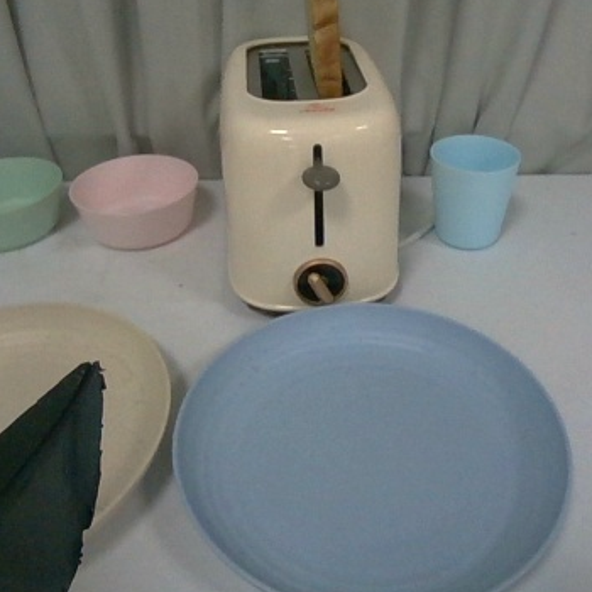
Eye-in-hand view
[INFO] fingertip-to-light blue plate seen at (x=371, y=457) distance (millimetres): 326
